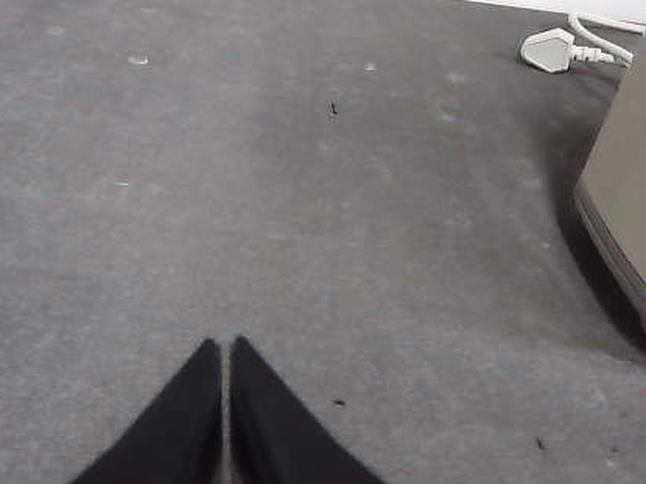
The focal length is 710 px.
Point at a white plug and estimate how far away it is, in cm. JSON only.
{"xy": [548, 50], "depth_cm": 57.1}
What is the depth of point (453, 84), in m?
0.533
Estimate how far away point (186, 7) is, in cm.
62.0
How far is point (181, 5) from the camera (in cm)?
62.3
